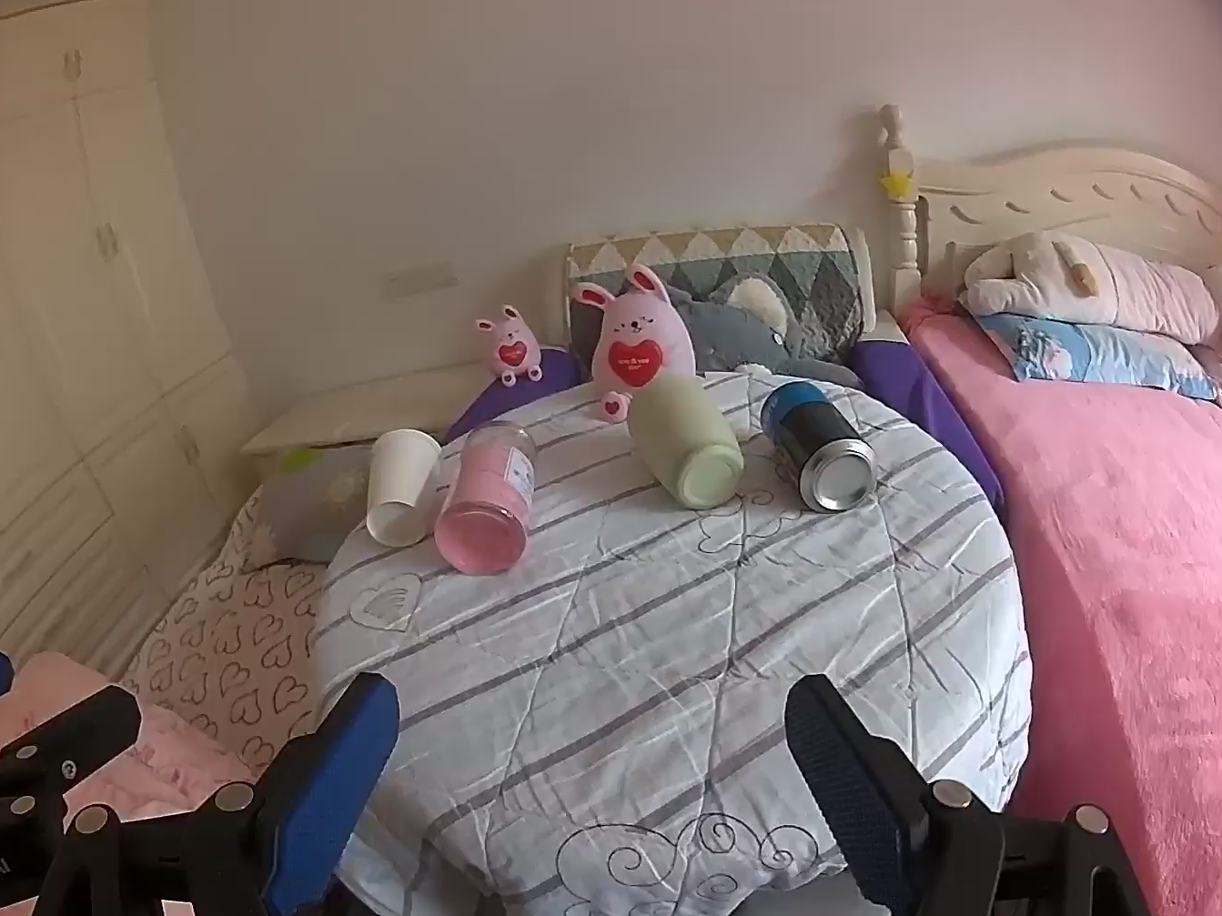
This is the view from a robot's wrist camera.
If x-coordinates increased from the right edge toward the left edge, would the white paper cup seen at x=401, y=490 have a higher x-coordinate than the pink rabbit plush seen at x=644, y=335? yes
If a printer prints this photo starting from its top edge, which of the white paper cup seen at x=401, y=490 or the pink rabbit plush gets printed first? the pink rabbit plush
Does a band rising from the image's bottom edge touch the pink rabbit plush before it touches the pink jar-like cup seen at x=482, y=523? no
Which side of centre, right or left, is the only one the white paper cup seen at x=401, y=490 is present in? left
